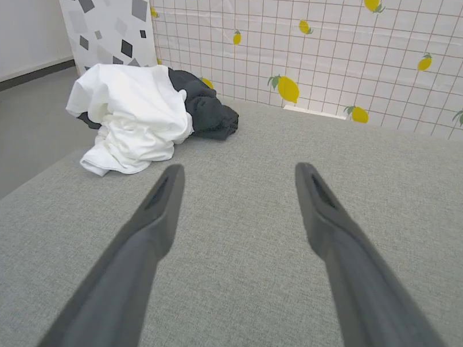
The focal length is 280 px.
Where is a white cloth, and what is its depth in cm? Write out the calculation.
Location: (129, 98)
Opposite edges: (117, 65), (143, 168)
Size in pixels = √((143 - 117)² + (168 - 65)²) = 106 px
True size ≈ 12.9 cm
Depth = focal length × true size / size in pixels = 280 × 12.9 / 106 = 34.1 cm
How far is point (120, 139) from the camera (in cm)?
34.0
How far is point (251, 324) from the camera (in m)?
0.206
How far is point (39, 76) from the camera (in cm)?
159.0
